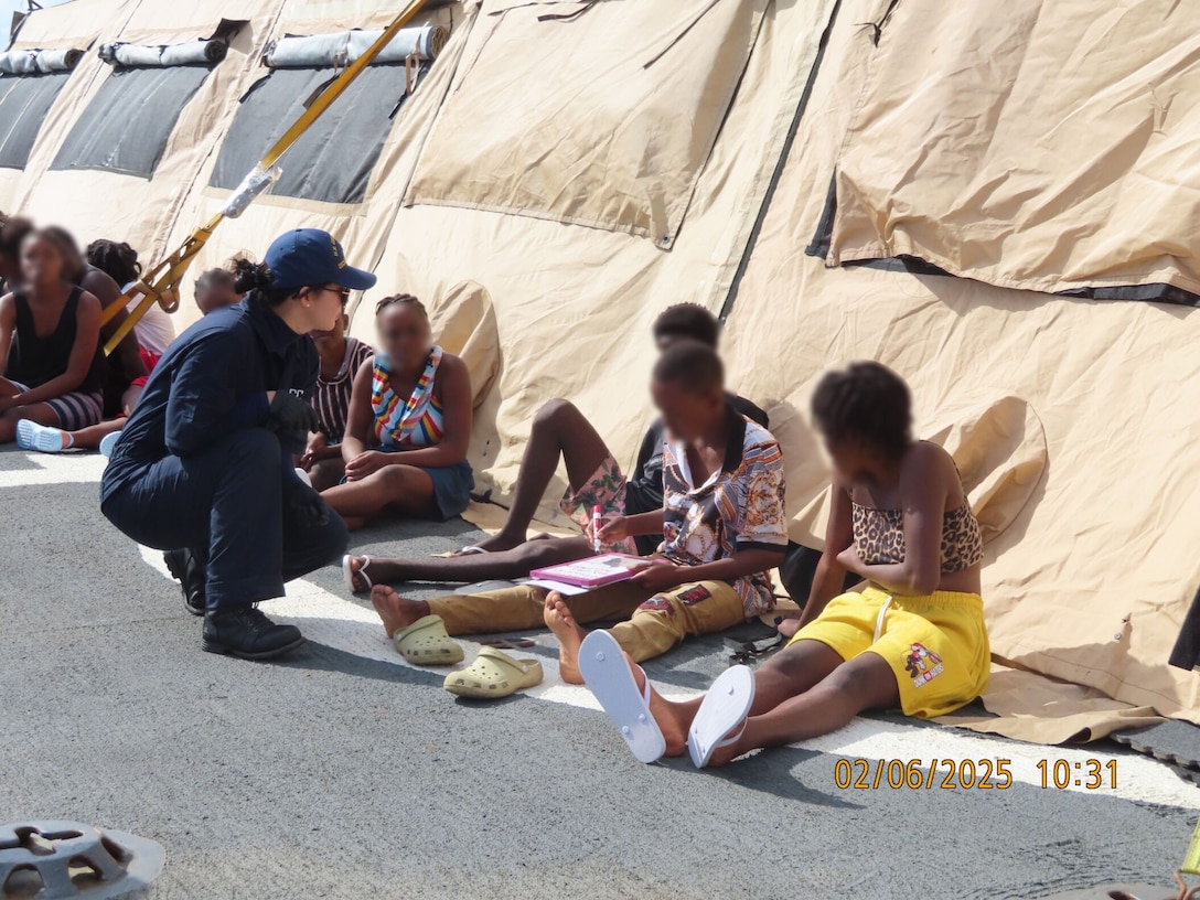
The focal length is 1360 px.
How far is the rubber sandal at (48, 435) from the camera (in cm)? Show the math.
Endpoints: (16, 429), (71, 445)
Actual size ≈ 26.7 cm
Size in pixels = √((71 - 16)² + (445 - 429)²) = 57 px
Depth = focal length · actual size / size in pixels = 1360 · 26.7 / 57 = 637.1 cm
